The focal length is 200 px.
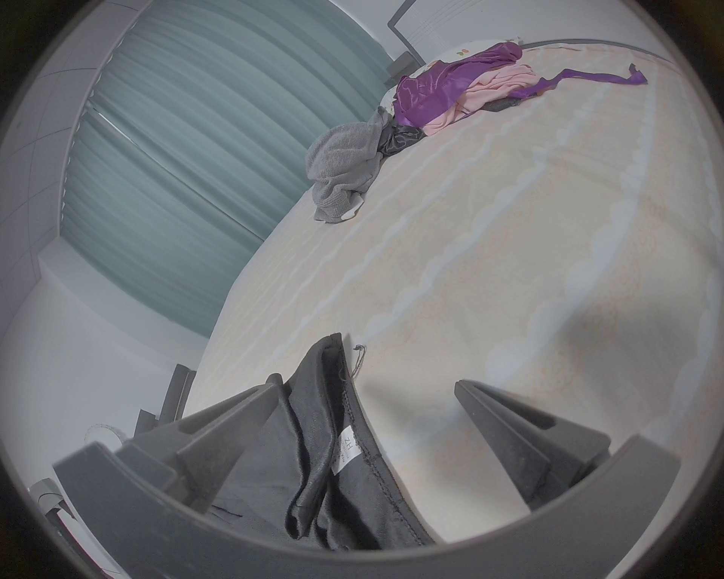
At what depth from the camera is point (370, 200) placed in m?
0.283

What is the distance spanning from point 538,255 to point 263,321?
381 mm

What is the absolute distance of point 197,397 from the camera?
0.490 m

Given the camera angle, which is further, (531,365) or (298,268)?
(298,268)

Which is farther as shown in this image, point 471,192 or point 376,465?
point 471,192

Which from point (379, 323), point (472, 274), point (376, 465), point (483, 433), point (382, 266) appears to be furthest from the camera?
point (382, 266)

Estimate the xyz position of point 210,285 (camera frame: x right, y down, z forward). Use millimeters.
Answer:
(-1462, -43, 1606)

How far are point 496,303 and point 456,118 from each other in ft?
1.136

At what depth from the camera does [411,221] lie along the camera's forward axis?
0.600ft

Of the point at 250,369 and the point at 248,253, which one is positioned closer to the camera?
the point at 250,369

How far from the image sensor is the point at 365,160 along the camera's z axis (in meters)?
0.333

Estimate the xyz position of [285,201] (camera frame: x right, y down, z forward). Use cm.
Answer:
(-57.7, -67.2, 134.7)

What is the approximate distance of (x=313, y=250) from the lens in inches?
13.14

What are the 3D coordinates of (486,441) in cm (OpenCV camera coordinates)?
(5.4, 6.6, 6.2)

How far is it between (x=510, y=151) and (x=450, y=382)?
8.18 inches

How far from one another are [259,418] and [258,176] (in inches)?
62.31

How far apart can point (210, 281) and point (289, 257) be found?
1.715 meters

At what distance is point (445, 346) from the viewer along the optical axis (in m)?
0.101

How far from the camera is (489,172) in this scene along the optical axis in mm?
141

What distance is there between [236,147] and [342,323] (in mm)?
1570

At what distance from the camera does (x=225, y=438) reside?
49mm

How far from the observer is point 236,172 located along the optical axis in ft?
3.695

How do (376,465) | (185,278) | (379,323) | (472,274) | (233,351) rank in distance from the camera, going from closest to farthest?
(376,465)
(472,274)
(379,323)
(233,351)
(185,278)
